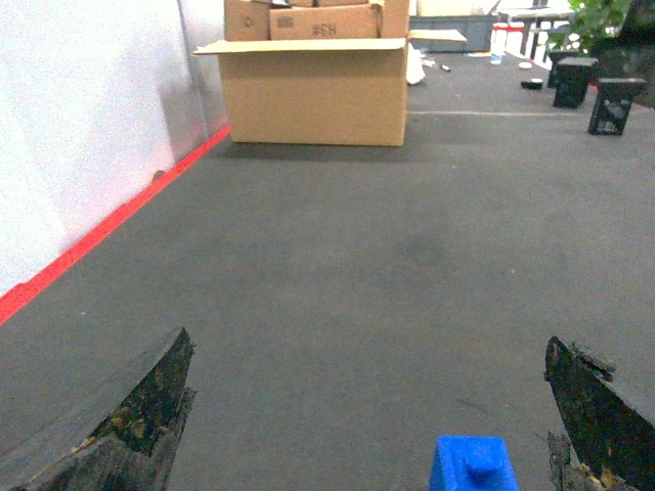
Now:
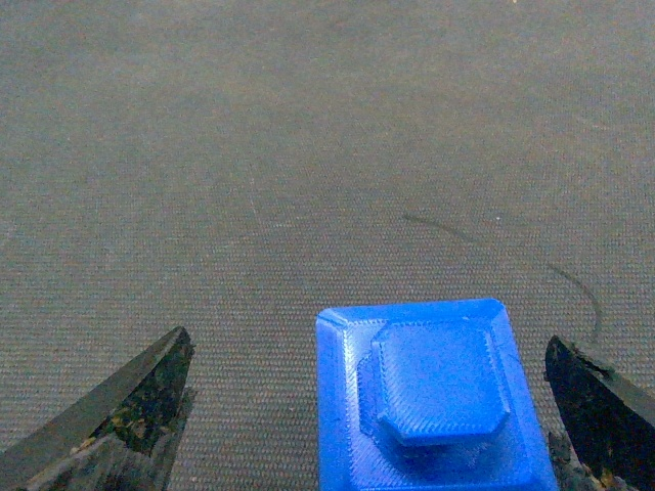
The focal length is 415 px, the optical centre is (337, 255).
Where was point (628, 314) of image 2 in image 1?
hidden
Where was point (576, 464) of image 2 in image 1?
on the gripper
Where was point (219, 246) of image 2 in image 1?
[373, 402]
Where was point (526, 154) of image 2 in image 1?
[533, 364]
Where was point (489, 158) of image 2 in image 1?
[513, 364]
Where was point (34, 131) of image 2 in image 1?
[259, 325]
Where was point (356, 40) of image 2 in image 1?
[432, 281]
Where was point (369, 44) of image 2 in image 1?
[440, 285]
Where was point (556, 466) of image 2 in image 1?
on the gripper
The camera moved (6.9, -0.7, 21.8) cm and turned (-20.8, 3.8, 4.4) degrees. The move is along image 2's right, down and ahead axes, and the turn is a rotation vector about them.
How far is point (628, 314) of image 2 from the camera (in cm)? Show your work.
Match in image 1: hidden, so can't triangulate
Depth ~ 17.1 cm
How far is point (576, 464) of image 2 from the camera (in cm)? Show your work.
Match in image 1: it moves with the camera, so can't triangulate
Depth ~ 8.8 cm
